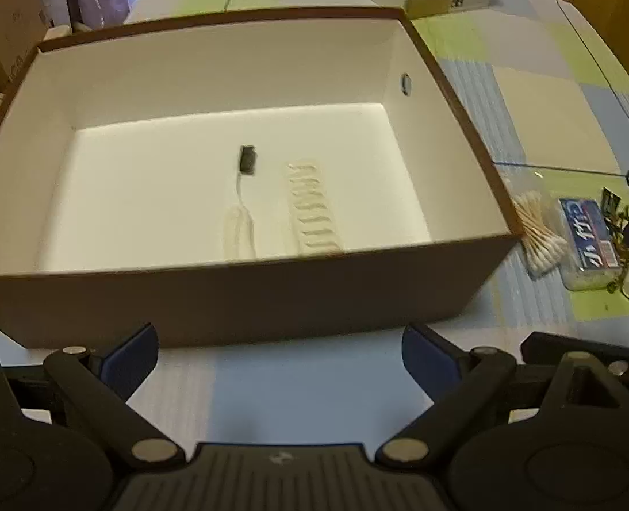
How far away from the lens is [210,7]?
52.7cm

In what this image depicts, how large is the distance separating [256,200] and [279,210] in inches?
0.86

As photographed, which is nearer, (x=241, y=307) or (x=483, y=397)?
(x=483, y=397)

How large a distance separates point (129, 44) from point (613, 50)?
100.5 centimetres

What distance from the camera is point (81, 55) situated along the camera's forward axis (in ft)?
1.05

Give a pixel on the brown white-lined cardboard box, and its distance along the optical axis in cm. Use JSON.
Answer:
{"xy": [226, 300], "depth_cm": 23.3}

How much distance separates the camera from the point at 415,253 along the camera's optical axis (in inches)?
8.43

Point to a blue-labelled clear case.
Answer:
[588,243]

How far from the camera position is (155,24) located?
0.31 m

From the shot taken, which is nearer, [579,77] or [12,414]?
[12,414]

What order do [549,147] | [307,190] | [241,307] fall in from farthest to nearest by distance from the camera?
[549,147] → [307,190] → [241,307]

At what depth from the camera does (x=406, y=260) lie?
219 millimetres

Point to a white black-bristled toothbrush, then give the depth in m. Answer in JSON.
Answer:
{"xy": [248, 160], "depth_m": 0.375}

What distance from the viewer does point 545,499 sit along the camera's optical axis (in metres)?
0.05

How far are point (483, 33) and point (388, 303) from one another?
0.49 meters

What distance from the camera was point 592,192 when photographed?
1.307ft

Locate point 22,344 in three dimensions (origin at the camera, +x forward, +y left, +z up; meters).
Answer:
(0.271, 0.222, -0.074)

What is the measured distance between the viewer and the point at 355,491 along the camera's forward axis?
0.06 m

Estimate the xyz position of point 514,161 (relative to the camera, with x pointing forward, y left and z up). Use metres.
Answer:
(0.411, -0.213, 0.095)

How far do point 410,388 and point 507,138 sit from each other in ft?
0.97

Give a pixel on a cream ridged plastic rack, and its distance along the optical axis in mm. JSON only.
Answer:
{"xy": [315, 214], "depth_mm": 308}
